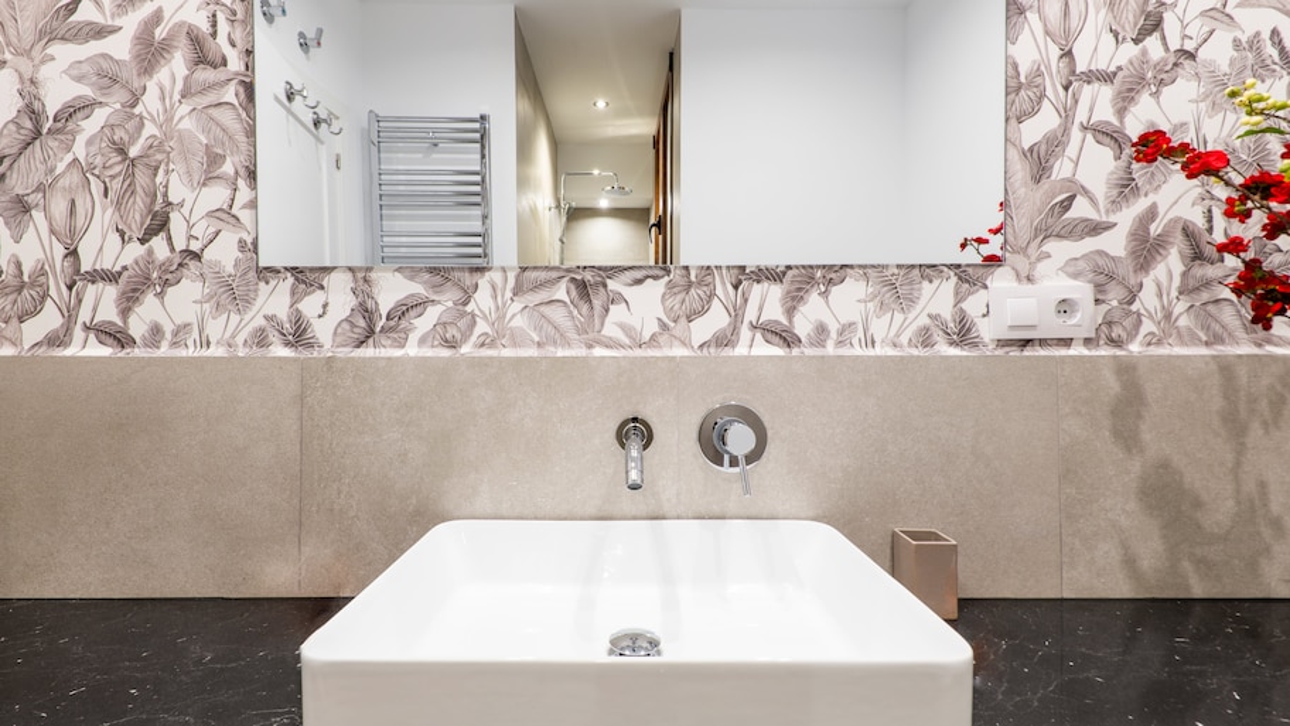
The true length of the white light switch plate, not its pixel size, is 15.3 centimeters.
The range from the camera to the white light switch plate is 117.0 centimeters.
